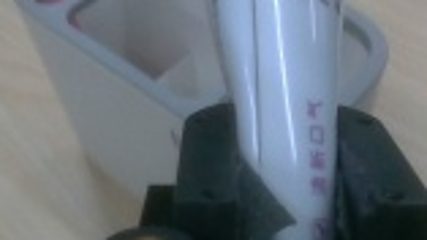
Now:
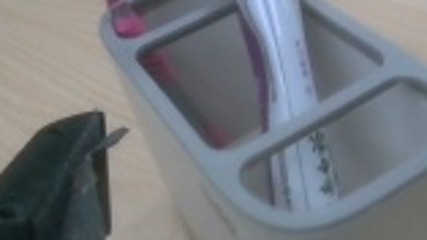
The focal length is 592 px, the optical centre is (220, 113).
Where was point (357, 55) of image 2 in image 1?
hidden
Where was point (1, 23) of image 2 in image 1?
out of view
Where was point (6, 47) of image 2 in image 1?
out of view
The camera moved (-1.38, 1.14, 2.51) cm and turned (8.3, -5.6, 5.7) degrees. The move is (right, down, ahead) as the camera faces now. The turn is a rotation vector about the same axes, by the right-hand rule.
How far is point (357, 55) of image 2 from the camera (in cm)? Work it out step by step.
Same point in image 1: hidden, so can't triangulate
Estimated depth: about 21.3 cm
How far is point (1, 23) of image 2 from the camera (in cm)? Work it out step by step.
Same point in image 1: out of view, so can't triangulate
Estimated depth: about 48.9 cm
